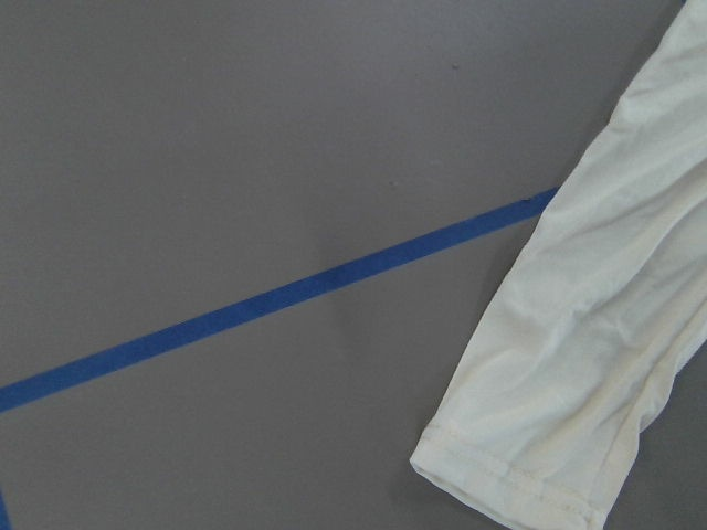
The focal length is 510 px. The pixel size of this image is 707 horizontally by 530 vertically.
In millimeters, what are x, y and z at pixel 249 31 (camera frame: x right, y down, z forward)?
(-51, -114, 248)

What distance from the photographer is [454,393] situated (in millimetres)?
229

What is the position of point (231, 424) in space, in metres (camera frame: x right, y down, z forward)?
(-0.053, 0.068, 0.222)

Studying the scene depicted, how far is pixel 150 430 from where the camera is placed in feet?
0.72

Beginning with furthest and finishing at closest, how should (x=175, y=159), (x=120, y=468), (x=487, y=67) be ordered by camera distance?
1. (x=487, y=67)
2. (x=175, y=159)
3. (x=120, y=468)

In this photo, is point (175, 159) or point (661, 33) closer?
point (175, 159)

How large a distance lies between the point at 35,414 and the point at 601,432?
0.25 m

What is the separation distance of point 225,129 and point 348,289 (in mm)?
94

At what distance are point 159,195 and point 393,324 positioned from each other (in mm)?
121

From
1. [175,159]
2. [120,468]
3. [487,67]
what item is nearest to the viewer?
[120,468]

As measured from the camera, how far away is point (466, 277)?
0.24 meters

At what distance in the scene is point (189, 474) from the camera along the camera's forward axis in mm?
218

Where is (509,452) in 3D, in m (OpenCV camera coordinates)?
(0.069, 0.082, 0.228)

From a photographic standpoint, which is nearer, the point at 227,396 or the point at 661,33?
the point at 227,396

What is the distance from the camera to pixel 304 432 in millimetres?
225

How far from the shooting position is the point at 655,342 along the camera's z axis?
0.24 metres

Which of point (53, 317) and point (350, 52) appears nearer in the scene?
point (53, 317)

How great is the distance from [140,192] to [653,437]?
265 mm

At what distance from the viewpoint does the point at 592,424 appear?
23.4 centimetres

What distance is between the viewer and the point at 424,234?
0.24 metres

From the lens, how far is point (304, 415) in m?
0.23

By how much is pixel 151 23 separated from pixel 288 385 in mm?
181

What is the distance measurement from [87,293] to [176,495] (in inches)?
3.71
